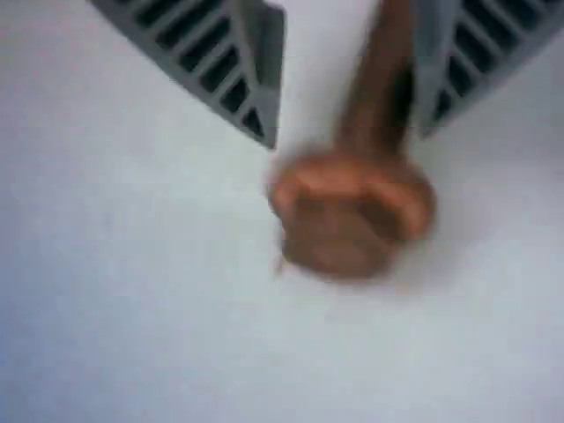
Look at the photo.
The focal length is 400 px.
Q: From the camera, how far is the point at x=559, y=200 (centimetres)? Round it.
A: Somewhere near 14 centimetres.
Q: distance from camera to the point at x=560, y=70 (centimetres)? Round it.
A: The point at x=560, y=70 sits about 11 centimetres away.
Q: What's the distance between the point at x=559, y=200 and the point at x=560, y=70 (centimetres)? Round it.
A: About 5 centimetres.
